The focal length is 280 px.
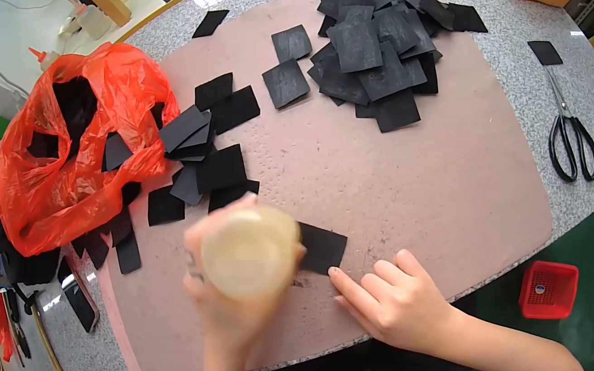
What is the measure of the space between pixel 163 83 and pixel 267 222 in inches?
12.57

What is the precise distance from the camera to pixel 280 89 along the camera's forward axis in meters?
0.355

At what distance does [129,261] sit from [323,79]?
372 mm

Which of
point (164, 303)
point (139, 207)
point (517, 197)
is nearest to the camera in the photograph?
point (517, 197)

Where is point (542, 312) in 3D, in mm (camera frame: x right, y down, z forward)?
(956, 480, 680)

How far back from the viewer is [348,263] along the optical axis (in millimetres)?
298

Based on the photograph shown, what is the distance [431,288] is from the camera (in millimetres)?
237

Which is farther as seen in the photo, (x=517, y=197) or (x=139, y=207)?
(x=139, y=207)

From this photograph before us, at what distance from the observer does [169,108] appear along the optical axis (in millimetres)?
380

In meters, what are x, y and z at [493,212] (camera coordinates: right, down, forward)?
(0.236, 0.027, 0.274)

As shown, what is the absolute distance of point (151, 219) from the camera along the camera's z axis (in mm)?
358

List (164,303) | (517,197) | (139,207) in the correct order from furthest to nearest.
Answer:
(139,207)
(164,303)
(517,197)

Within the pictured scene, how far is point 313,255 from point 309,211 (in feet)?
0.167

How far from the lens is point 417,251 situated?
0.286 meters

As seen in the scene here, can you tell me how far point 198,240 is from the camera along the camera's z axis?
18.6cm

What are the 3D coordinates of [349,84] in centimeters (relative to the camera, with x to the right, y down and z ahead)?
(6.1, -12.6, 32.1)

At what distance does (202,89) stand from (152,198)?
17.4cm

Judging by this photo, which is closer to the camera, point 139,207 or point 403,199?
point 403,199

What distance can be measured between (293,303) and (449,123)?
29.1 centimetres

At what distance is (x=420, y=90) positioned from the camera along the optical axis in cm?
31.1

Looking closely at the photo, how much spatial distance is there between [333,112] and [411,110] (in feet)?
0.315

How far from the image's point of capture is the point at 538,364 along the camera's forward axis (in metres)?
0.163
